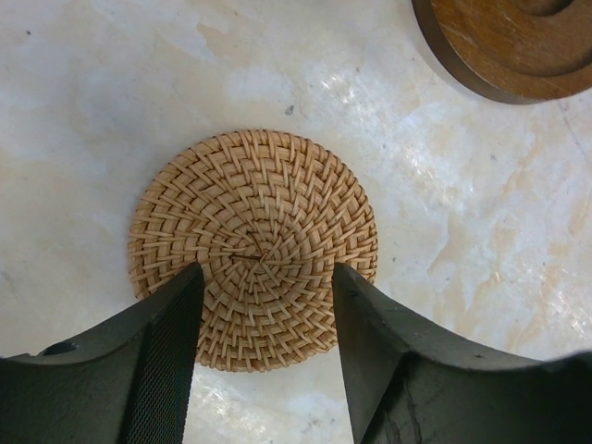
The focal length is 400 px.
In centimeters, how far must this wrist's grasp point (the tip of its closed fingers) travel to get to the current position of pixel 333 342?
4.4

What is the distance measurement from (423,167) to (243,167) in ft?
0.256

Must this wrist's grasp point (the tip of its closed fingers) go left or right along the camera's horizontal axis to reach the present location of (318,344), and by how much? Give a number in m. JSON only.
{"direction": "right", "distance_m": 0.019}

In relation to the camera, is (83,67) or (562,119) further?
(562,119)

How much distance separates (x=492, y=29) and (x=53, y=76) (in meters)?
0.171

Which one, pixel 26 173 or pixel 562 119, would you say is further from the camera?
pixel 562 119

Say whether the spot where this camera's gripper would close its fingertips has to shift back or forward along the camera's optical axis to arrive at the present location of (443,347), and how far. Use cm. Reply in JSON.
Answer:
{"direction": "back", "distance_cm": 7.2}

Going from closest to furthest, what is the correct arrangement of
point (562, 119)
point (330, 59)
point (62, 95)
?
point (62, 95) < point (330, 59) < point (562, 119)

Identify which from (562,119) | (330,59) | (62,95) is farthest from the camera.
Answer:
(562,119)

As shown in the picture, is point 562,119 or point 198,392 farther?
point 562,119

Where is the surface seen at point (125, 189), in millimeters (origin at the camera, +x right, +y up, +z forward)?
(-65, 12, 147)

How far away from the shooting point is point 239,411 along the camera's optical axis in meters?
0.168

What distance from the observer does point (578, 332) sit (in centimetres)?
20.6

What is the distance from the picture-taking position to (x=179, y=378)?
0.104m

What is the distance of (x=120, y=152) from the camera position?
0.145m

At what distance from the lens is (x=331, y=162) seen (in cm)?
15.7

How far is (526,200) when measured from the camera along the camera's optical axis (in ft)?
0.620

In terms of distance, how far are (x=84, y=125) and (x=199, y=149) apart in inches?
1.68

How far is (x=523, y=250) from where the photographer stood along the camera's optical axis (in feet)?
0.629

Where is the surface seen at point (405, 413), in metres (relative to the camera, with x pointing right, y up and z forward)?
(0.020, -0.035, 0.074)

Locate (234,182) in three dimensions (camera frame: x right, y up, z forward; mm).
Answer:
(-23, 15, 148)

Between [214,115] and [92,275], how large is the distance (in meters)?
0.077

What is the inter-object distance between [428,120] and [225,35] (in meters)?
0.090

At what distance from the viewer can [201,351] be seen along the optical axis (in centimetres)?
15.5

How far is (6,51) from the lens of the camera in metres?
0.131

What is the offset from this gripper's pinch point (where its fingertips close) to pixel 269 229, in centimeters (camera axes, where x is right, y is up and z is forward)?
(0.0, 1.6, 0.4)

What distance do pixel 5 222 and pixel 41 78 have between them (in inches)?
2.12
